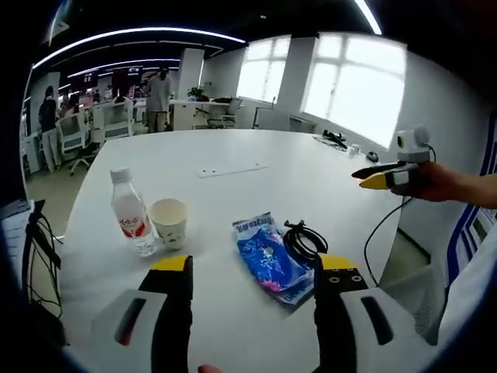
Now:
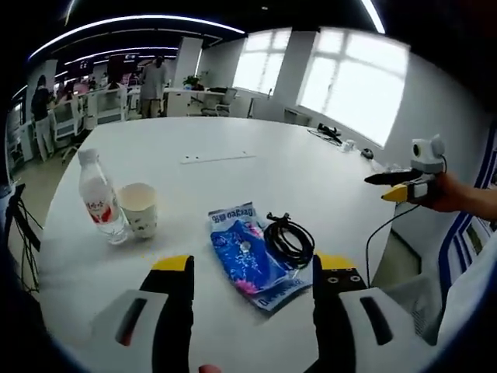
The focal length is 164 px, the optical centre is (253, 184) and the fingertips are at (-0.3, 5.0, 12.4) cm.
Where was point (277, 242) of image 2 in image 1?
[296, 246]
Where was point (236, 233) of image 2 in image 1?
[259, 240]
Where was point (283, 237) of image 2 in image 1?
[300, 241]
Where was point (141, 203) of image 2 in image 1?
[174, 217]
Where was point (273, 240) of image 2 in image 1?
[292, 245]
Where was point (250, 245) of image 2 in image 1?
[273, 250]
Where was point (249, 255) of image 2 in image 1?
[273, 259]
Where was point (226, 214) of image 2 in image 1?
[248, 224]
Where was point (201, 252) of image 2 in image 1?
[227, 259]
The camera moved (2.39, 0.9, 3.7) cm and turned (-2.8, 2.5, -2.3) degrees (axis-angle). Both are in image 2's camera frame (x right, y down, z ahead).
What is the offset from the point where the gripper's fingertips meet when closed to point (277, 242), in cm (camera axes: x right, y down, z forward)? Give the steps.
Match in image 1: (296, 246)
Lens distortion: small
With the camera's turn undone = (296, 246) rotated by (2.8, -2.5, 2.3) degrees = (285, 238)
Shift in x = 285 - 277 = 8 px, too small to triangulate
Depth by eye ≈ 28.5 cm
Right of the camera ≈ 4.4 cm
Down from the camera ≈ 10.5 cm
From the fingertips = (right, down, depth) - fingertips = (4.4, 10.5, 28.5) - (-0.3, 5.0, 12.4) = (4.7, 5.5, 16.1) cm
If I closed now, would that point be between the fingertips? no
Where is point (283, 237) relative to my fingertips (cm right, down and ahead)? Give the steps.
Match in image 1: (300, 241)
Lens distortion: small
With the camera's turn undone = (300, 241) rotated by (2.8, -2.5, 2.3) degrees = (290, 233)
Shift in x = 290 - 283 = 7 px, too small to triangulate
Depth by eye ≈ 30.0 cm
Right of the camera ≈ 5.8 cm
Down from the camera ≈ 10.1 cm
From the fingertips = (right, down, depth) - fingertips = (5.8, 10.1, 30.0) - (-0.3, 5.0, 12.4) = (6.1, 5.1, 17.6) cm
If I closed now, would that point be between the fingertips? no
